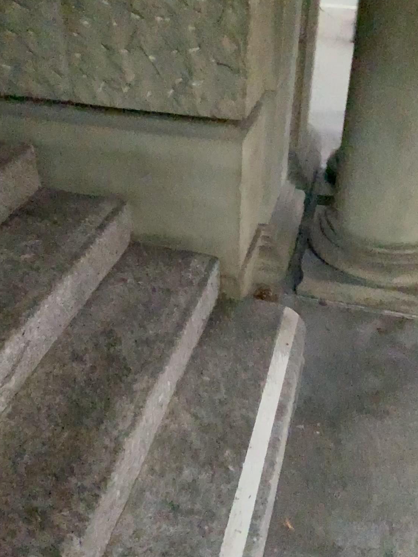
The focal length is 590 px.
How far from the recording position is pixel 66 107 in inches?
71.8

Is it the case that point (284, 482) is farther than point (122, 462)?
Yes

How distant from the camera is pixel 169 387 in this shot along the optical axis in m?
1.62

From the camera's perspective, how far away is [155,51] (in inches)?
62.9

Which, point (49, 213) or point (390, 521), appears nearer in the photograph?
point (390, 521)

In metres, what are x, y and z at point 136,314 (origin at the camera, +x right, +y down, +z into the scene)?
(-0.21, 0.10, 1.68)

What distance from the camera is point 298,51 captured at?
8.11ft

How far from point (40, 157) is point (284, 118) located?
94 centimetres

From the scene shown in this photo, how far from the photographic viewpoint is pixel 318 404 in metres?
1.82

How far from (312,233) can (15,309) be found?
124 cm

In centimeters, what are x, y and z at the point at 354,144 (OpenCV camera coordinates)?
(51, -47, 205)

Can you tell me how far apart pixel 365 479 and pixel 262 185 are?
1.03 metres

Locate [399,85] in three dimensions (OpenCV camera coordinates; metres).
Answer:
(0.59, -0.60, 1.81)

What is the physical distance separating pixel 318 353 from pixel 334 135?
1392 mm

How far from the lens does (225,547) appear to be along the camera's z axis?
130 cm

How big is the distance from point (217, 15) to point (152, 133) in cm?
40

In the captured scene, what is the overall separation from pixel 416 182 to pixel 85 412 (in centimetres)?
133

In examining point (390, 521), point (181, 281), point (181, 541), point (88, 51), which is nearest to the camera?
point (181, 541)

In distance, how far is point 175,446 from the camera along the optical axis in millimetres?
1509

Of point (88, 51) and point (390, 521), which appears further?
point (88, 51)

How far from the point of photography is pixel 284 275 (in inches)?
92.4

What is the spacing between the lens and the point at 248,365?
1.73 meters

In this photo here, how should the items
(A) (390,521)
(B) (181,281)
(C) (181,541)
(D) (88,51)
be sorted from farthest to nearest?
(B) (181,281) → (D) (88,51) → (A) (390,521) → (C) (181,541)
